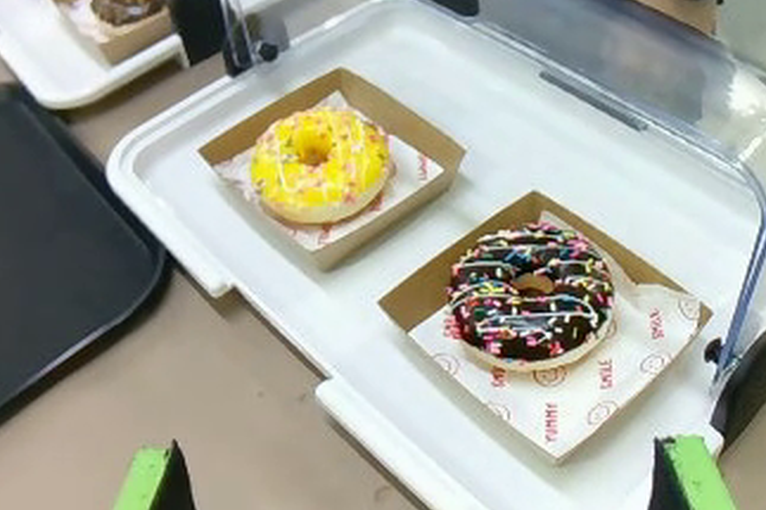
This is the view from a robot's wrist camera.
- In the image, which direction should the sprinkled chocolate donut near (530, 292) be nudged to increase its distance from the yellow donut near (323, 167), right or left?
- right
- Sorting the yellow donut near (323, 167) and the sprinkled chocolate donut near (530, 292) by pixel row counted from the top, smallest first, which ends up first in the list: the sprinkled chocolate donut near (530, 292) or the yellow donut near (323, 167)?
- the yellow donut
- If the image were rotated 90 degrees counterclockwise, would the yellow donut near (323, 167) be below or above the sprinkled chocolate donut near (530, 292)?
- below
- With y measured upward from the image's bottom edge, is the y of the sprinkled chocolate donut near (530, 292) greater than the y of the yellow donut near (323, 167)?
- no
